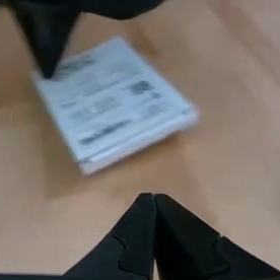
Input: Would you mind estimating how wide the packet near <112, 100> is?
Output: 86mm
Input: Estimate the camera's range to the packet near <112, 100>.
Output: 237mm
